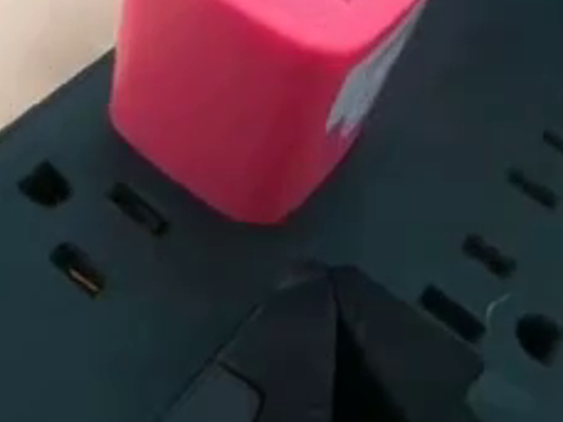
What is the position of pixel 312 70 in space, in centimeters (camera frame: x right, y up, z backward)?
(0.3, 1.6, -9.0)

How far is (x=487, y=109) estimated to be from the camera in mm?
129

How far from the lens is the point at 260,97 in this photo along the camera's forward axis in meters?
0.096

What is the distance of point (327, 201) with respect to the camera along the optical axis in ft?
0.378

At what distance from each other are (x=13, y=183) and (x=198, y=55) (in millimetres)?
36

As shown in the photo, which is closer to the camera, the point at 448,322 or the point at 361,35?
the point at 361,35

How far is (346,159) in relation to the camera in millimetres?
119

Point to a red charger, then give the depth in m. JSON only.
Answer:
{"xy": [272, 20], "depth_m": 0.089}

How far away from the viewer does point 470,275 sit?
11.5 cm

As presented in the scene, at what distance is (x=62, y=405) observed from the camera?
0.095 meters

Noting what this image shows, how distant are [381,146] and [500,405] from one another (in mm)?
59

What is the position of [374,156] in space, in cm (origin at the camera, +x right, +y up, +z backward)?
(1.4, 0.8, -12.0)

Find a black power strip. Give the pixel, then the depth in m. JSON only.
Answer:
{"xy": [546, 203], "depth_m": 0.126}

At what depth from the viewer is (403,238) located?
0.377ft

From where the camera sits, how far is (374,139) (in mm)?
121

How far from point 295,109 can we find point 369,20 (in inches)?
0.53

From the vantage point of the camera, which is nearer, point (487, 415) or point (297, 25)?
point (487, 415)

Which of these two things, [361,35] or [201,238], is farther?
[201,238]
